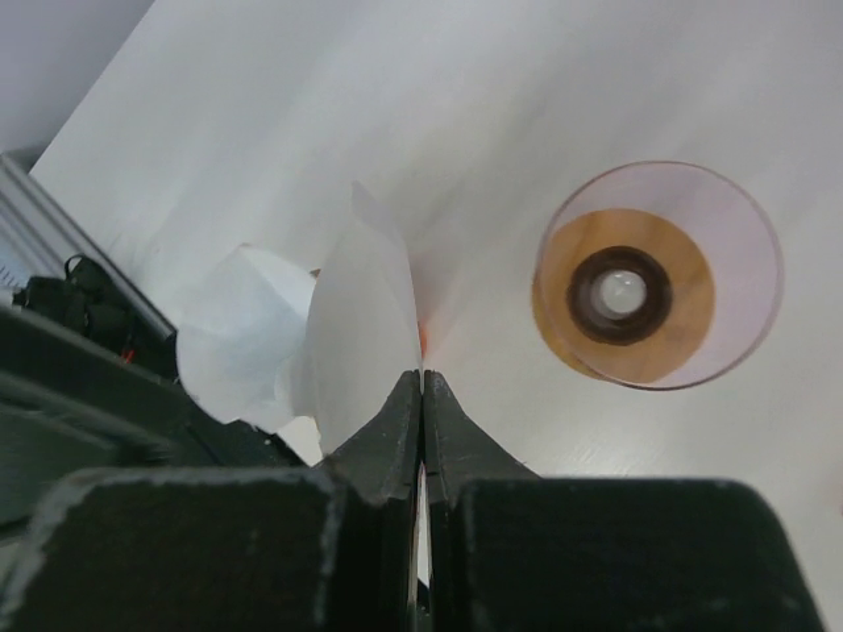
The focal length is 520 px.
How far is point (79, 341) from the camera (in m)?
0.20
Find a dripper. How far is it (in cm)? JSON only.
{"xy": [653, 274], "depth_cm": 34.4}
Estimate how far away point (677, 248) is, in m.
0.34
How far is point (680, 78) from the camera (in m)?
0.49
